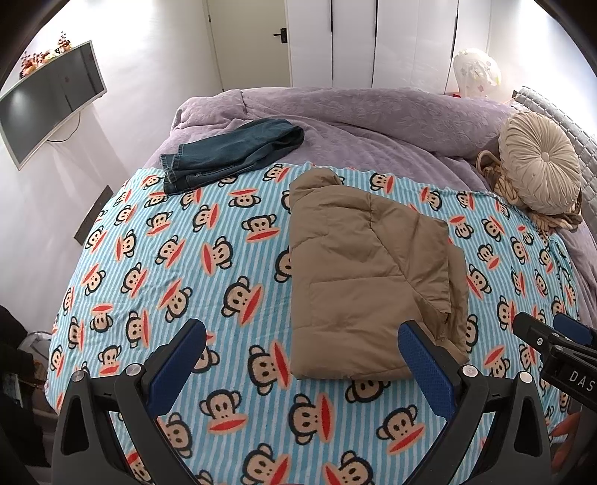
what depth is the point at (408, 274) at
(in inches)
Its depth is about 11.4 in.
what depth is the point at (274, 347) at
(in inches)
Its depth is about 13.4 in.
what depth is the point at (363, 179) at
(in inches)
Its depth is about 22.3 in.
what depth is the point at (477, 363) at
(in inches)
Its depth is about 11.6 in.
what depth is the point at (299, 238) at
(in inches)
Its depth is about 13.9 in.
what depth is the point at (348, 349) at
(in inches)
Its depth is about 9.9 in.
